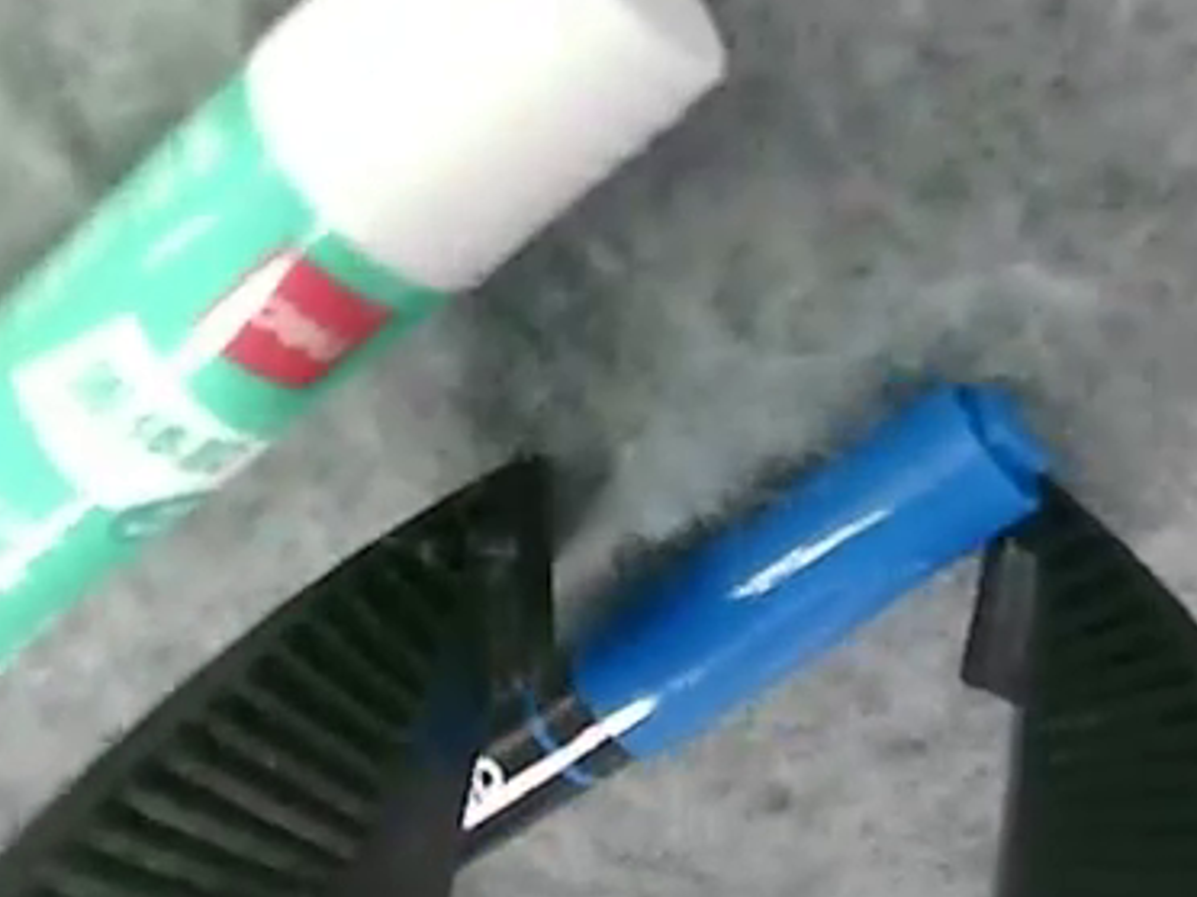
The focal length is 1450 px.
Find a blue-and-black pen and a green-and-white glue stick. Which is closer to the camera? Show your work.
Blue-and-black pen: pixel (783, 586), depth ≈ 11.4 cm
Green-and-white glue stick: pixel (223, 380), depth ≈ 9.2 cm
Depths: 9.2 < 11.4
Closer: green-and-white glue stick
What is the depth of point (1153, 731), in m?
0.095
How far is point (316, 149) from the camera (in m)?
0.085
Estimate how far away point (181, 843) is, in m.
0.086
